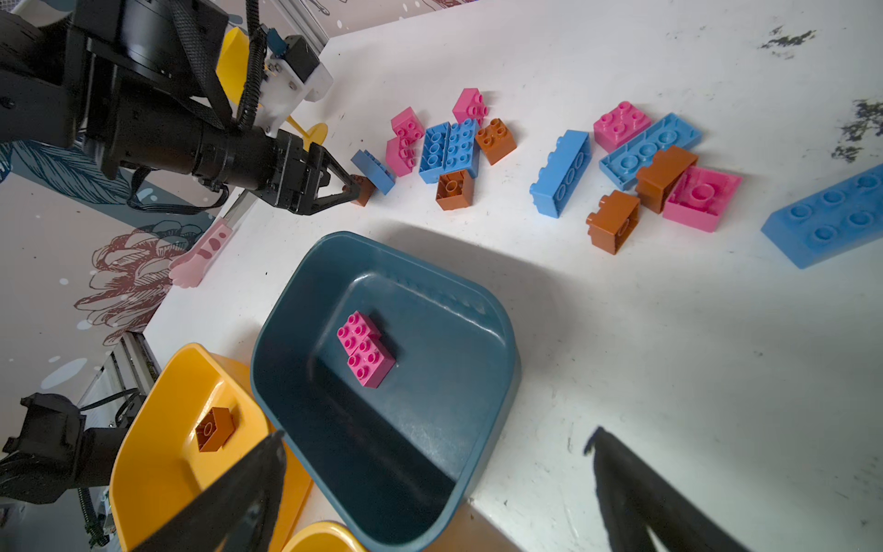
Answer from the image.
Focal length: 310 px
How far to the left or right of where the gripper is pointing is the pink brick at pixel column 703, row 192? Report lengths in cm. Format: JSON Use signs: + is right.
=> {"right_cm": 19}
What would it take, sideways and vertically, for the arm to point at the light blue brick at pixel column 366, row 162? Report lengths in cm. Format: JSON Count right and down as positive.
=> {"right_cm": -9, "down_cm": -2}
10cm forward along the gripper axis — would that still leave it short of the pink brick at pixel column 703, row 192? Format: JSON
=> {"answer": true}
